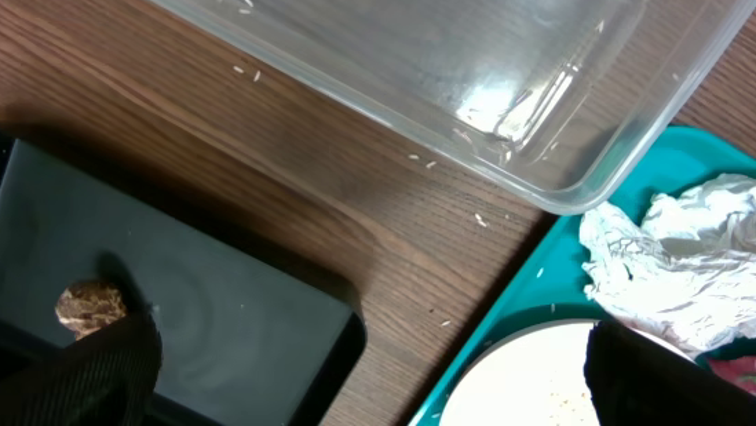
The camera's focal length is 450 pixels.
In a selfie-style mirrored version of this photo, is the black tray located at (37,230) on the left side?
Answer: no
To grab the teal tray located at (690,156), should the gripper move toward the left or right side of the image?
Answer: right
